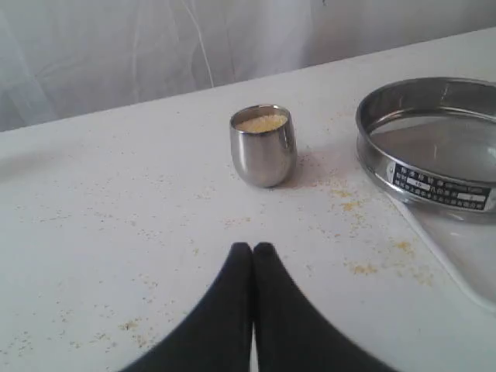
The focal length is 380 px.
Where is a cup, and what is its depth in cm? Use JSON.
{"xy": [263, 150], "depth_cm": 38.6}
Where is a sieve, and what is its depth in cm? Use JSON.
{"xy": [374, 150], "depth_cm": 36.4}
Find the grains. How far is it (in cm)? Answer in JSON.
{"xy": [262, 122], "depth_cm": 41.8}
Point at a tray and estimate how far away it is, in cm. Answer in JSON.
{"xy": [466, 260], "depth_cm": 31.2}
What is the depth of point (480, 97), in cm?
45.1
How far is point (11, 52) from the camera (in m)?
0.694
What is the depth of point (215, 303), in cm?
8.2
